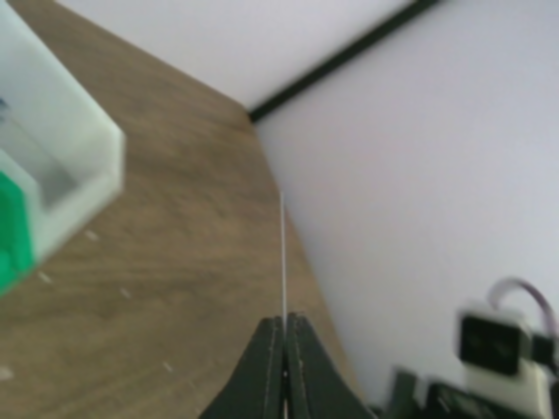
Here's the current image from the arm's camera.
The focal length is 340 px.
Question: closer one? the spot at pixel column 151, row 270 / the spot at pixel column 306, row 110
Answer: spot at pixel column 151, row 270

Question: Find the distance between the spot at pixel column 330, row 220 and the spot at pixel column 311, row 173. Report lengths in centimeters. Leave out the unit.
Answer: 12.1

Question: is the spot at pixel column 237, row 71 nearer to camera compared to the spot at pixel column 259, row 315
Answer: No.

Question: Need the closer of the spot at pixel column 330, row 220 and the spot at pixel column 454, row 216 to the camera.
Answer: spot at pixel column 454, row 216

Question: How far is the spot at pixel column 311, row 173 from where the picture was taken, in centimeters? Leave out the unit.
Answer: 80.9

